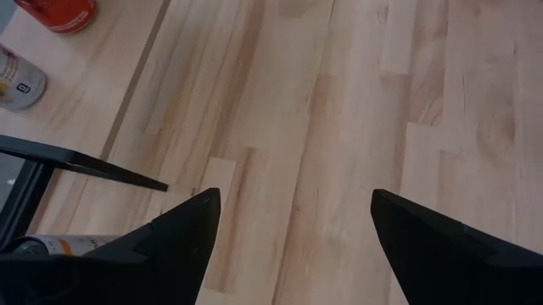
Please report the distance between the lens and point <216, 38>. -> 47.7 cm
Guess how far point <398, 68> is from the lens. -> 42.1 cm
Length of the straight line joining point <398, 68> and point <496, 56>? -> 14.4 cm
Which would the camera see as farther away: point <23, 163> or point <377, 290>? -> point <23, 163>
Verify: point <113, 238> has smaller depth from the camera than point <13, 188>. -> yes
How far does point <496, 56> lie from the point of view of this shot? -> 40.8 cm
